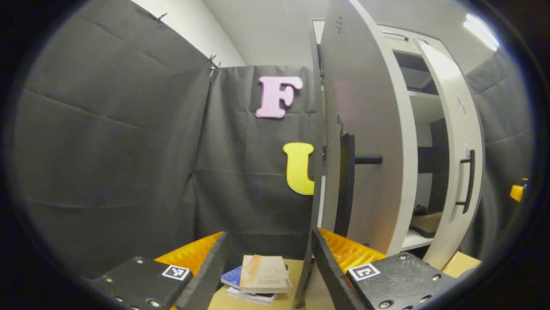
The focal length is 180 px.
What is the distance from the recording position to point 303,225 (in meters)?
1.010

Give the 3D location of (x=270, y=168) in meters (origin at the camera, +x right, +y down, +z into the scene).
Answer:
(-0.026, 0.093, 1.066)

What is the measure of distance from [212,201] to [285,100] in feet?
2.956

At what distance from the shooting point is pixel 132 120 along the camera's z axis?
2.051 feet

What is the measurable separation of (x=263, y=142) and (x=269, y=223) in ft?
1.923

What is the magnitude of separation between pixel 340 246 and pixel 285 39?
2748 millimetres

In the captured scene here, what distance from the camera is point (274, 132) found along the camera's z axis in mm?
1094

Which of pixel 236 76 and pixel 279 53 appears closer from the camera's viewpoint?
pixel 236 76

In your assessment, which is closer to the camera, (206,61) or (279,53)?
(206,61)

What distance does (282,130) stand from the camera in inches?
43.04

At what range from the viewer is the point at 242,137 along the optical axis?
109.8cm

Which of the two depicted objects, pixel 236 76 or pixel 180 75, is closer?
pixel 180 75

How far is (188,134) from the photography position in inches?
40.29

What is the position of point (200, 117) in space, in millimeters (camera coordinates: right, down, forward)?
(-510, -291, 1089)

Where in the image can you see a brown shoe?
(425, 222)

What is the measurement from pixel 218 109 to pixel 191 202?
738mm

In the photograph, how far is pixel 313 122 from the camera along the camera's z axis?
109.2 centimetres

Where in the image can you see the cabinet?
(422, 110)

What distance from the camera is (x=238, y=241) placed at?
1.018m
